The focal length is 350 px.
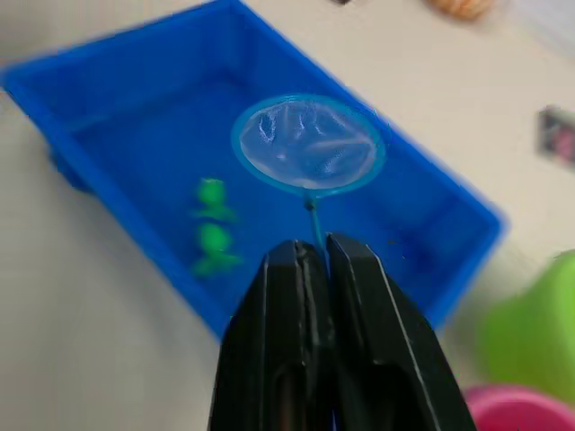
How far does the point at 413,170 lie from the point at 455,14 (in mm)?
423

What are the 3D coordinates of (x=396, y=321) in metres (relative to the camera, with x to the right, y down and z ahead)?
(0.019, 0.019, 0.061)

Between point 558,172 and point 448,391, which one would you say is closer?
point 448,391

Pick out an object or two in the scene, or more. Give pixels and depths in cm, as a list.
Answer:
- fish [215, 241]: 24.2 cm

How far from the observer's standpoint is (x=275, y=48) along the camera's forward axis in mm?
288

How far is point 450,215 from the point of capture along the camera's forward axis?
0.870 ft

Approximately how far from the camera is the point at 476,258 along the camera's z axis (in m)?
0.230

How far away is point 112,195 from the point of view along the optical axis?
0.205m

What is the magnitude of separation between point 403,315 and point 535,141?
1.586ft

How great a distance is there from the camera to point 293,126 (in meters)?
0.192

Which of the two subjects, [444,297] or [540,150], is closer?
[444,297]

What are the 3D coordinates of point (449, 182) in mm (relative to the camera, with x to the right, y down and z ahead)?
(118, -23, 253)

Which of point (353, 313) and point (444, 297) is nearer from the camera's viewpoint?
point (353, 313)

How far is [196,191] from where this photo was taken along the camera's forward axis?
10.73 inches

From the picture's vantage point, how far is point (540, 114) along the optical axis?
462mm

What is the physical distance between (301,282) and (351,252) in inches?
0.55

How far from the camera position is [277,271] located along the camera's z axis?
7.0 cm

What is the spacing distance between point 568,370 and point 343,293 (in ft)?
0.684
